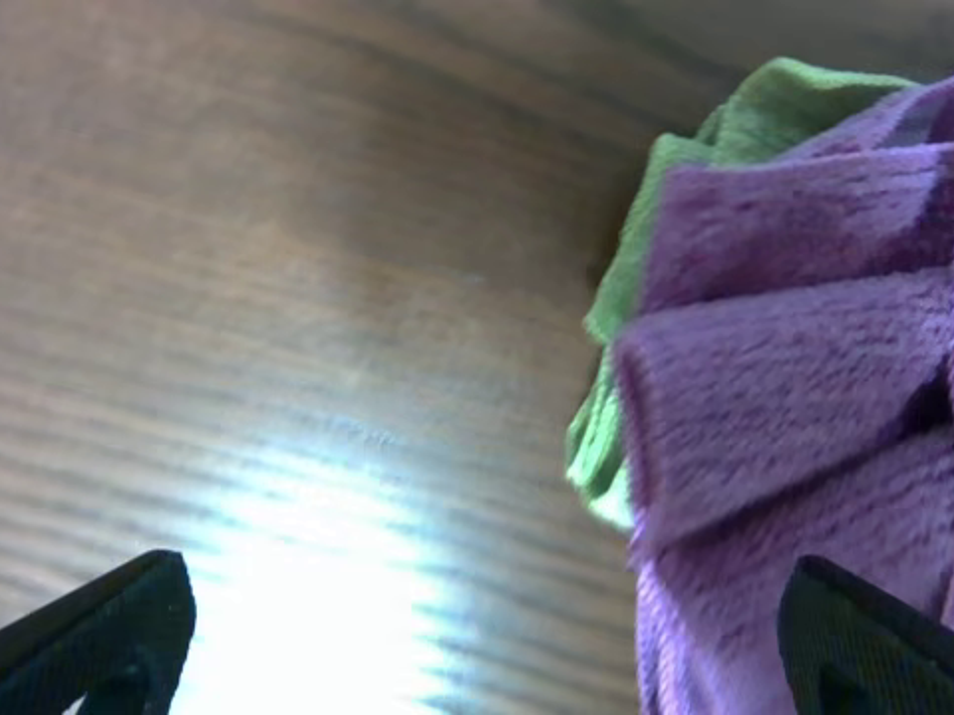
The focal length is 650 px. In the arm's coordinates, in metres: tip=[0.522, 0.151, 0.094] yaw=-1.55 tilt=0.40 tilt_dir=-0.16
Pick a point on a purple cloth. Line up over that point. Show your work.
Purple cloth: at (865, 344)
Spot straight below the gripper: (450, 448)
Offset right in the picture: about 0.074 m
Offset up in the picture: about 0.035 m
Picture right, in the arm's axes = (cos(yaw), sin(yaw)) = (cos(-1.55), sin(-1.55)) = (0.021, -1.000)
Picture up, in the arm's axes = (-sin(yaw), cos(yaw)) = (1.000, 0.021)
Move = offset right * picture right + offset up * picture up = 0.074 * (0.021, -1.000) + 0.035 * (1.000, 0.021) = (0.037, -0.073) m
Goal = tip + move = (0.522, 0.151) + (0.037, -0.073) = (0.559, 0.078) m
Length of the move = sqrt(0.037^2 + (-0.073)^2) = 0.082 m
Lined up before the move (within 0.02 m)? 0.082 >= 0.02, so no
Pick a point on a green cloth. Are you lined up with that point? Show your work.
Green cloth: at (795, 98)
Spot straight below the gripper: (450, 448)
Offset right in the picture: about 0.084 m
Offset up in the picture: about 0.096 m
Picture right, in the arm's axes = (cos(yaw), sin(yaw)) = (cos(-1.55), sin(-1.55)) = (0.021, -1.000)
Picture up, in the arm's axes = (-sin(yaw), cos(yaw)) = (1.000, 0.021)
Move = offset right * picture right + offset up * picture up = 0.084 * (0.021, -1.000) + 0.096 * (1.000, 0.021) = (0.098, -0.082) m
Goal = tip + move = (0.522, 0.151) + (0.098, -0.082) = (0.620, 0.069) m
Length of the move = sqrt(0.098^2 + (-0.082)^2) = 0.128 m
Lined up (within 0.02 m)? 0.128 >= 0.02, so no
